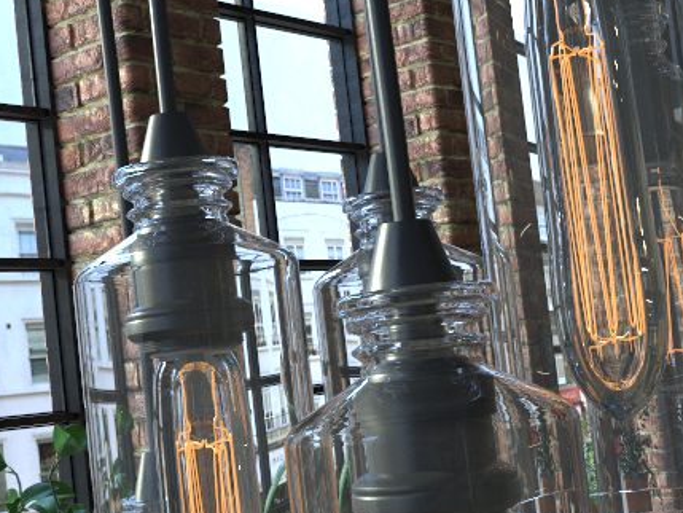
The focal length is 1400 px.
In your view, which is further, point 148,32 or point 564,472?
point 148,32

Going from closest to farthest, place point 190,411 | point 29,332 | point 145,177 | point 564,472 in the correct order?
point 564,472 < point 190,411 < point 145,177 < point 29,332

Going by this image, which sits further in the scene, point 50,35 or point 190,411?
point 50,35

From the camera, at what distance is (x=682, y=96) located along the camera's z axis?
0.45 meters

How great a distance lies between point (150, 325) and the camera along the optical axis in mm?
442

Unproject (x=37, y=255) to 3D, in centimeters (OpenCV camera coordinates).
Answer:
(-68, 0, 308)

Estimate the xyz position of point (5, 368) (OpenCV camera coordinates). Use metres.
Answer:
(-0.72, 0.24, 2.96)

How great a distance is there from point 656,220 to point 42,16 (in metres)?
2.86

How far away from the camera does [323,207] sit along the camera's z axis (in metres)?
3.97

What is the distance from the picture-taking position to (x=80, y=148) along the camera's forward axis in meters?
3.09

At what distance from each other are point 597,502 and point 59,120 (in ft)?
9.21

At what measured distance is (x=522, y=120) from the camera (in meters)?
0.45

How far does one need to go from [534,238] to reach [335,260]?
3.47m

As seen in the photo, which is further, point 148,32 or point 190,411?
point 148,32

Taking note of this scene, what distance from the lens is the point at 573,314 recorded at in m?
0.44

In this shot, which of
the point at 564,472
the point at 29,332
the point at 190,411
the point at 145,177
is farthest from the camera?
the point at 29,332

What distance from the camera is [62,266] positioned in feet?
10.2

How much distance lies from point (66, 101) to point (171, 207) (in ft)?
8.94

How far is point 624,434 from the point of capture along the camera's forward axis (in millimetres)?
434

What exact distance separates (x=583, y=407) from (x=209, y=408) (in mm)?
116

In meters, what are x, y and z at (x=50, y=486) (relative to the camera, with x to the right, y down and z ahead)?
(-0.55, 0.44, 2.63)

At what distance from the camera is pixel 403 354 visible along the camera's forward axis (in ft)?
1.19

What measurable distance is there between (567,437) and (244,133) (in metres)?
3.36
